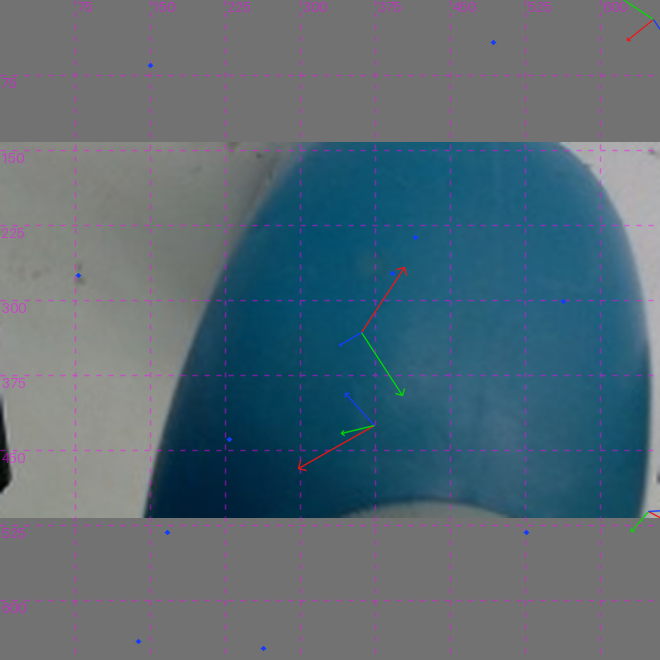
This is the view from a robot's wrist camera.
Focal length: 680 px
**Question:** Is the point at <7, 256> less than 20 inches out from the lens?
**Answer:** yes

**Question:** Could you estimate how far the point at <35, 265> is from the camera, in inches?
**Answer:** ~8.5 inches

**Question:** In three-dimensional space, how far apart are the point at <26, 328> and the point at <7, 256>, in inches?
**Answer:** ~1.0 inches

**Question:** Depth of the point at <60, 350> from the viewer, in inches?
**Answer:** ~8.8 inches

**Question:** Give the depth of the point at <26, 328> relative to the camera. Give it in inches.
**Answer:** ~8.7 inches

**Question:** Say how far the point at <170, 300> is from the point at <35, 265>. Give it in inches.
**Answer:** ~1.8 inches

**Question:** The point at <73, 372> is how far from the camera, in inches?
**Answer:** ~8.9 inches

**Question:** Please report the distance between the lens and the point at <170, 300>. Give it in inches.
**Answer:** ~8.8 inches

